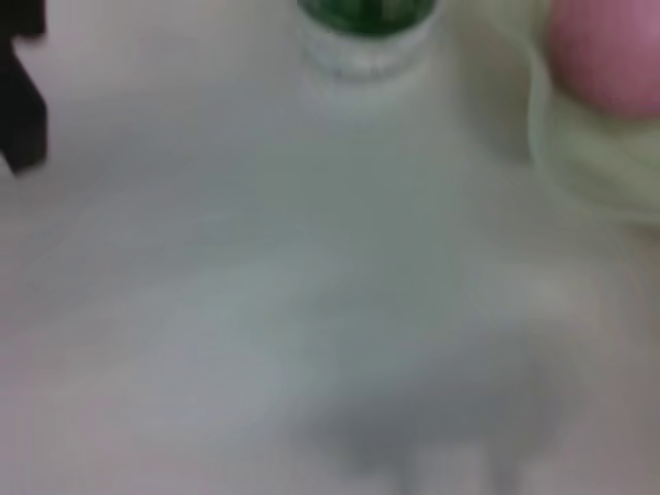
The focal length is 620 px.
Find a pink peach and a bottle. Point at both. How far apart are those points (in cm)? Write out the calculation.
Pink peach: pixel (607, 52), depth ≈ 21.7 cm
Bottle: pixel (363, 31), depth ≈ 21.9 cm
Offset in the image plane ≈ 8.4 cm
Depth offset = 21.9 - 21.7 = 0.2 cm
Distance = √(offset in the image plane² + depth offset²) = √(8.4² + 0.2²) = 8.4 cm
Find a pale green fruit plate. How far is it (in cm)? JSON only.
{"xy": [582, 165], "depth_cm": 24.9}
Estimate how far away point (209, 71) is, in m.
0.254
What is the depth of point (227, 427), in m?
0.217
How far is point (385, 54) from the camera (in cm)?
24.0
